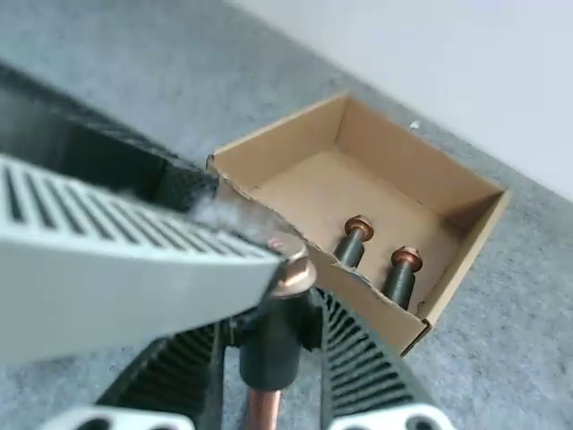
Input: Is the distance from the camera to the spot at pixel (x=135, y=331) smaller than the distance from the camera to the spot at pixel (x=214, y=339)? Return a boolean.
Output: true
Input: If you measured straight from the short black sleeve at (x=268, y=354) to the copper bolt at (x=291, y=275) with a ruler, what would you get?
Output: around 2.6 cm
Input: How far from the camera would you say the short black sleeve at (x=268, y=354) is?
Output: around 11.1 cm
Input: Estimate the distance that separates the spot at pixel (x=301, y=71) and the spot at pixel (x=318, y=162).
Output: around 17.4 cm
Input: What's the camera depth reading for the copper bolt at (x=291, y=275)?
Output: around 10.1 cm
Input: Depth to the spot at pixel (x=240, y=396), please.
Output: around 19.7 cm
